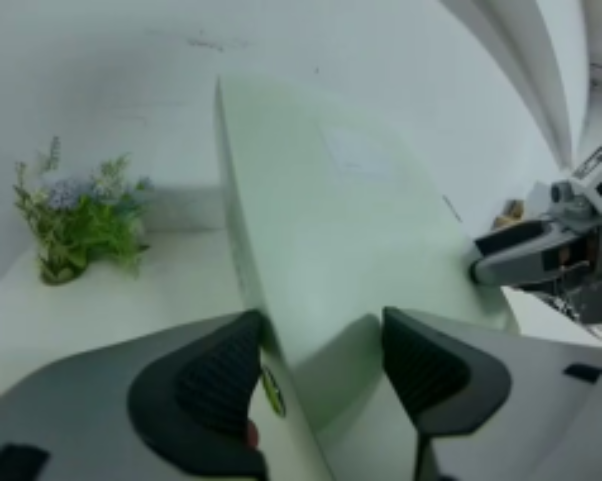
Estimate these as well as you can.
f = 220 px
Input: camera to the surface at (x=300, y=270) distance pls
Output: roughly 3.2 inches
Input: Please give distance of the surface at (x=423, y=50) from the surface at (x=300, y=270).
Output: roughly 21.6 inches
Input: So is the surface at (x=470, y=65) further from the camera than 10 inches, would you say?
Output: yes
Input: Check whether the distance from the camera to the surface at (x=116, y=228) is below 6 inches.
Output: no
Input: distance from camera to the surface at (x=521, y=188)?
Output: roughly 40.6 inches
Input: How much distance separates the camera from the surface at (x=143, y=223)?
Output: roughly 11.9 inches
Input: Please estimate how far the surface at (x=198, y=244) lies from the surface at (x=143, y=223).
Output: roughly 3.7 inches
